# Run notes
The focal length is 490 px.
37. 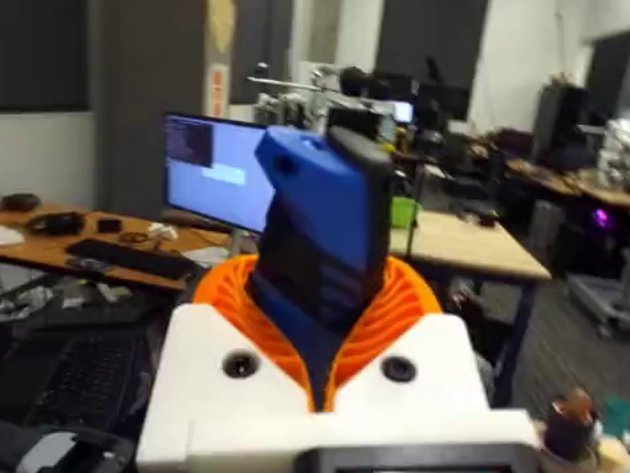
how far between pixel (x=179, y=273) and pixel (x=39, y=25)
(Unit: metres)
1.98 m.
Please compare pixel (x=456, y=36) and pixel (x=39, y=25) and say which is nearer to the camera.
Pixel (x=39, y=25).
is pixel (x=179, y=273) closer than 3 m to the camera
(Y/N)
Y.
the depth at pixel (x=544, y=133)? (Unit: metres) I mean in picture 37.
5.65 m.
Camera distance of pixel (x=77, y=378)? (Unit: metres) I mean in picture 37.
0.87 m.
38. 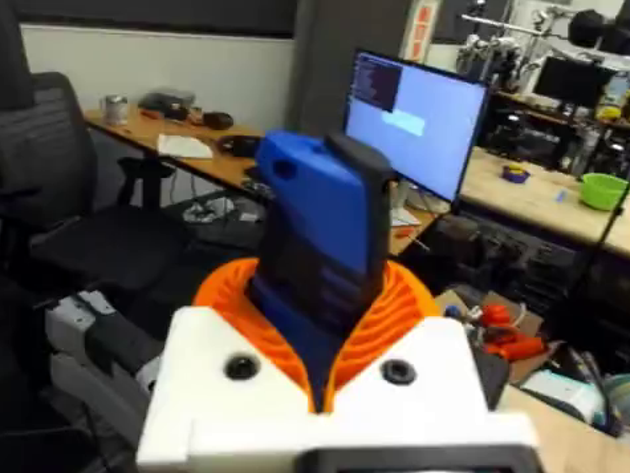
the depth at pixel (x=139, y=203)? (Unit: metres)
2.74 m.
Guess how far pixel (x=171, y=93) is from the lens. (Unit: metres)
2.46 m.
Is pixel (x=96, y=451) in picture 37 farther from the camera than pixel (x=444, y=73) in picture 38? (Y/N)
N.
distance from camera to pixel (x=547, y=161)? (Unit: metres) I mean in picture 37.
5.34 m.
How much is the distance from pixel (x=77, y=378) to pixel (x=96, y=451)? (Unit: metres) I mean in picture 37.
0.47 m.
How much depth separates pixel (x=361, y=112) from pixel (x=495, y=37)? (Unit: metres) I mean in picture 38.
3.39 m.
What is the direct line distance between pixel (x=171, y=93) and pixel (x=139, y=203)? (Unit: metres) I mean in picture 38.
0.67 m.
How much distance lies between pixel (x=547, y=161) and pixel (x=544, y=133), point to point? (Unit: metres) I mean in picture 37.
0.50 m.
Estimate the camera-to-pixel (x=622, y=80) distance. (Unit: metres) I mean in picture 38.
4.82 m.
